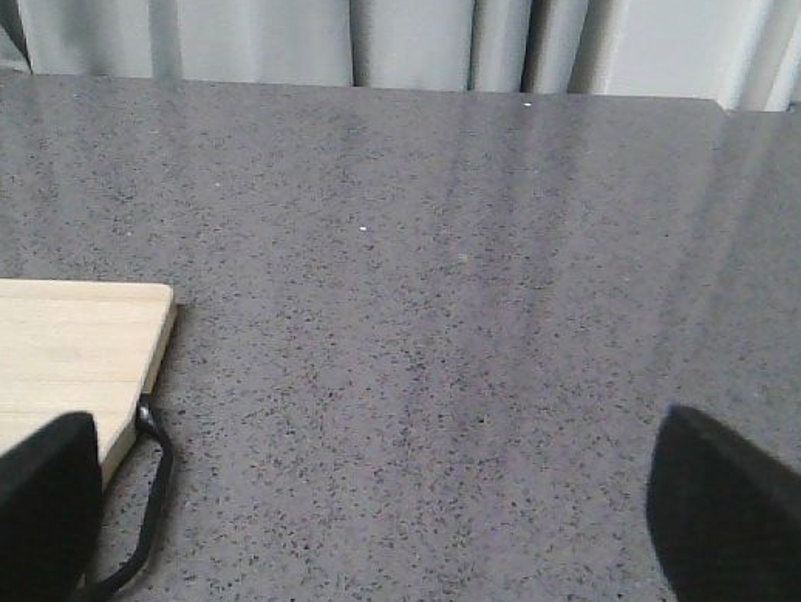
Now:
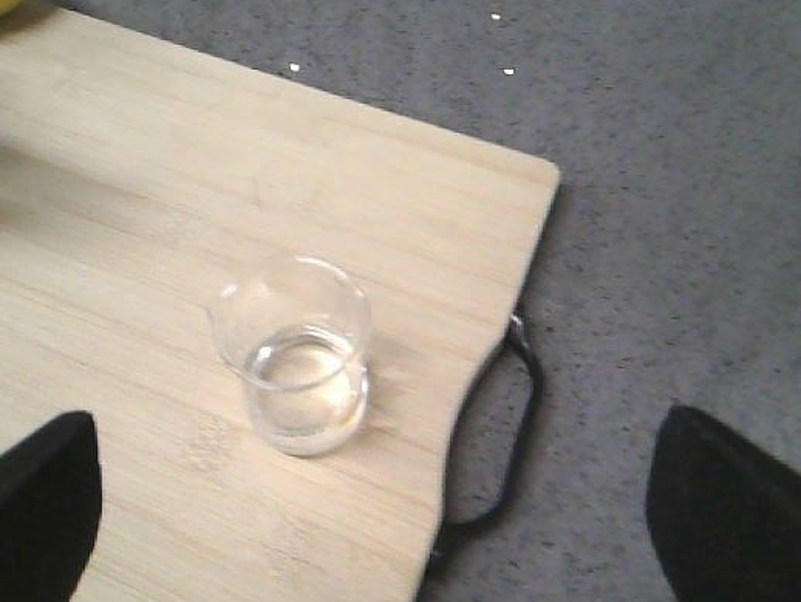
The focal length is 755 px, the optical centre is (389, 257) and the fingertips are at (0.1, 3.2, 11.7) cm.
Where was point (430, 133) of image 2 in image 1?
[50, 286]
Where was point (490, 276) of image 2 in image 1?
[115, 378]
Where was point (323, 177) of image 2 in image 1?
out of view
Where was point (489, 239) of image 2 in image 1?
[112, 351]
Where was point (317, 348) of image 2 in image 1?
out of view
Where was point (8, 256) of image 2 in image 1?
out of view
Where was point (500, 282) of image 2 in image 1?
[124, 381]
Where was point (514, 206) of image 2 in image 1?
[134, 322]
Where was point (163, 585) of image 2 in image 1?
out of view
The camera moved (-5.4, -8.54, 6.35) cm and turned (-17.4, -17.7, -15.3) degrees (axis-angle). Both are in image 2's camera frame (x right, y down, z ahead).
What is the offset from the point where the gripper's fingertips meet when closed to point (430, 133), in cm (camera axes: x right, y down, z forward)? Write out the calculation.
Same point in image 1: (50, 286)
Lens distortion: small
Corrected for the turn = (50, 286) rotated by (17.4, 17.7, 15.3) degrees = (327, 2)
Disparity in y = 2 - 133 = -131 px
Pixels from centre = 2 - 257 = -255 px
Depth = (focal length · move down - pixels from centre · move ahead) / disparity = (755 · (-8.54) - (-255) · 6.35) / (-131) = (-6447.7 - (-1619.25)) / (-131) = -4828.45 / (-131) = 36.9 cm
Right of the camera = (x - centre x) · depth / focal length = (430 - 389) · 36.9 / 755 = 2.0 cm
Down from the camera = (y - centre y) · depth / focal length = (133 - 257) · 36.9 / 755 = -6.1 cm
From the fingertips = (right, down, depth) - fingertips = (2.0, -6.1, 36.9) - (0.1, 3.2, 11.7) = (1.9, -9.3, 25.2) cm
Between the fingers? no
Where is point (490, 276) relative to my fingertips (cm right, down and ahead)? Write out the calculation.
Same point in image 1: (115, 378)
Lens distortion: small
Corrected for the turn = (115, 378) rotated by (17.4, 17.7, 15.3) degrees = (366, 105)
Disparity in y = 105 - 276 = -171 px
Pixels from centre = 105 - 257 = -152 px
Depth = (focal length · move down - pixels from centre · move ahead) / disparity = (755 · (-8.54) - (-152) · 6.35) / (-171) = (-6447.7 - (-965.2)) / (-171) = -5482.5 / (-171) = 32.1 cm
Right of the camera = (x - centre x) · depth / focal length = (490 - 389) · 32.1 / 755 = 4.3 cm
Down from the camera = (y - centre y) · depth / focal length = (276 - 257) · 32.1 / 755 = 0.8 cm
From the fingertips = (right, down, depth) - fingertips = (4.3, 0.8, 32.1) - (0.1, 3.2, 11.7) = (4.2, -2.4, 20.4) cm
Between the fingers? no
